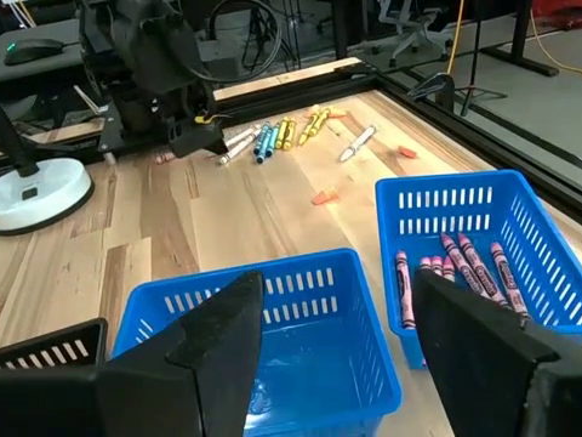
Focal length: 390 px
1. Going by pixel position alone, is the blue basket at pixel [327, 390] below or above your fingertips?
The blue basket at pixel [327, 390] appears below the fingertips in the image.
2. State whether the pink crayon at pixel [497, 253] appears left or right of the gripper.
From what I can see, right.
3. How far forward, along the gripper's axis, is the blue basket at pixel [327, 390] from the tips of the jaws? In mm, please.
Roughly 97 millimetres ahead of the tips.
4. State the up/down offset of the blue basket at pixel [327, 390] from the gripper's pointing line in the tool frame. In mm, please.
Should be 133 millimetres down.
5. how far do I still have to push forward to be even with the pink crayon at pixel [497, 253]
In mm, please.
Approx. 182 millimetres.
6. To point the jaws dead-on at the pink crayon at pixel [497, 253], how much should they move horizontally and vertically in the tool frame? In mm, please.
The gripper should go 138 millimetres right and 78 millimetres down.
